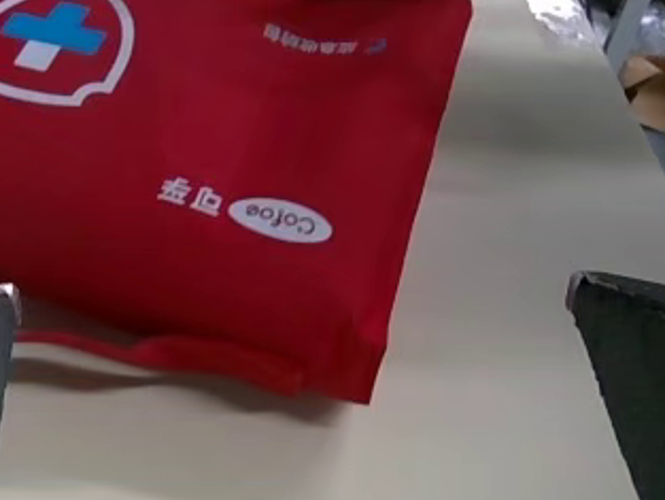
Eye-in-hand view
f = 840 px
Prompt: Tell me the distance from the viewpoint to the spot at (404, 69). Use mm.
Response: Estimated at 264 millimeters.

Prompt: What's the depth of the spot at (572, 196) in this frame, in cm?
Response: About 32.6 centimeters.

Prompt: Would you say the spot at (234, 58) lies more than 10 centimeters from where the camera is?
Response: Yes

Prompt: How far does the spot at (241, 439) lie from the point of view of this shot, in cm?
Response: Depth: 23.0 centimeters.

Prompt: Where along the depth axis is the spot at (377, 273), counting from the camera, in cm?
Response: I'd estimate 22.0 centimeters.

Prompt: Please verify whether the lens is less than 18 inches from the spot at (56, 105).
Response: Yes

